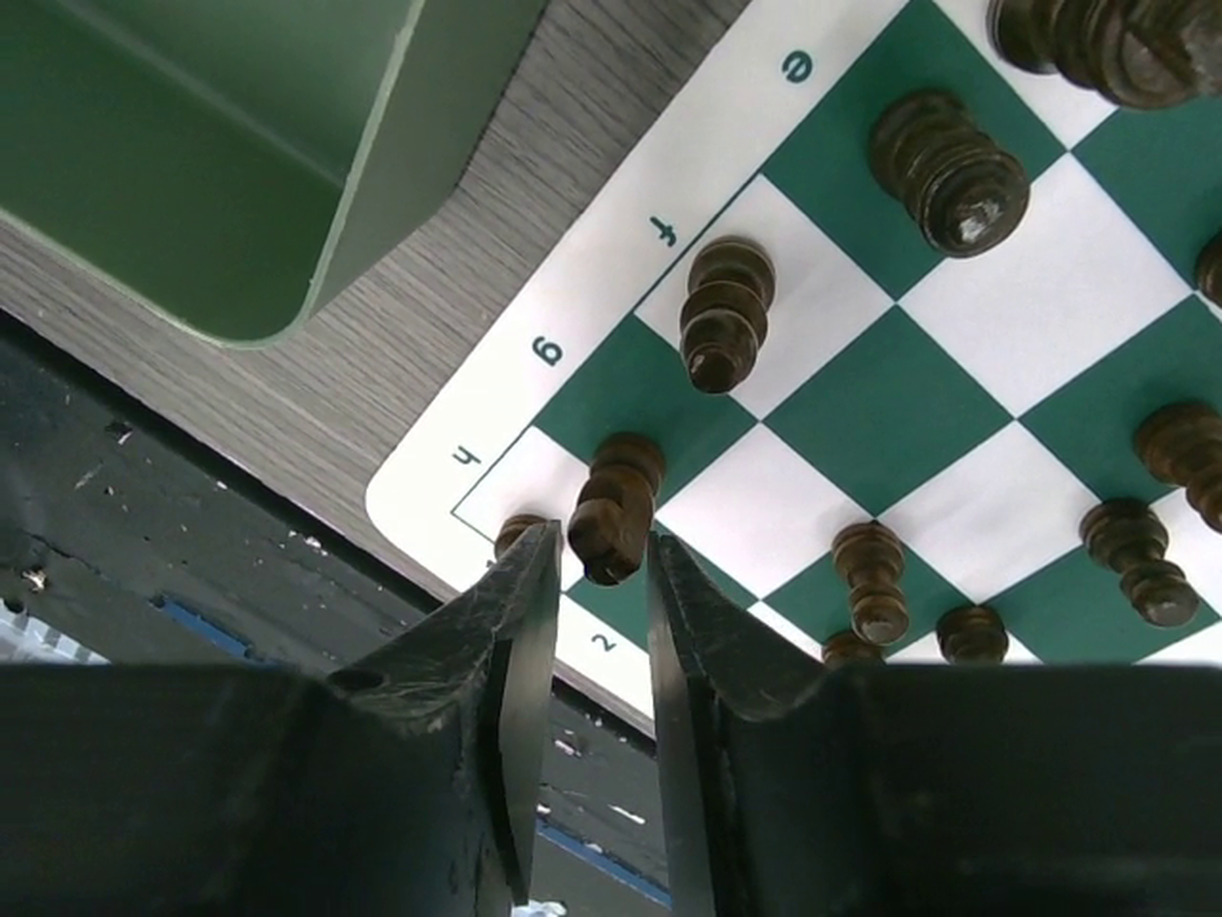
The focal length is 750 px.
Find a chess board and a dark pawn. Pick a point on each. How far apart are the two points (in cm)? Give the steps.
Chess board: at (957, 402), depth ≈ 15.3 cm
Dark pawn: at (957, 182), depth ≈ 9.1 cm
Gap in the image plane ≈ 3.6 cm
Depth gap = 15.3 − 9.1 = 6.2 cm
Straight-line distance = √(gap in the image plane² + depth gap²) = √(3.6² + 6.2²) = 7.2 cm
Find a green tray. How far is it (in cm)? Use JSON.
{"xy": [226, 153], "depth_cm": 13.6}
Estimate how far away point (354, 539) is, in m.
0.206
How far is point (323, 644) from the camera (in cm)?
23.1
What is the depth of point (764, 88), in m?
0.128
